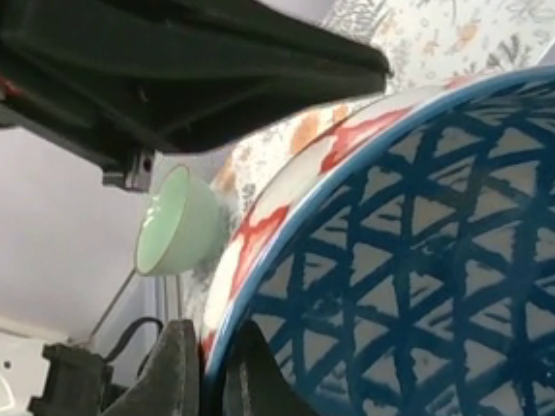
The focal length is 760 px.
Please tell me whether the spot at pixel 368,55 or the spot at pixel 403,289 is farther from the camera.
the spot at pixel 368,55
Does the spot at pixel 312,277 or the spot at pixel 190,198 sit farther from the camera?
the spot at pixel 190,198
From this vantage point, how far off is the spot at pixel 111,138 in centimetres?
about 27.2 cm
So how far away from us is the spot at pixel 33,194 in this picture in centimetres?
about 89.6 cm
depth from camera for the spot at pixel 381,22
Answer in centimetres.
about 64.8 cm
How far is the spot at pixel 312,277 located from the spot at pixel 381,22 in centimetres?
about 50.9 cm
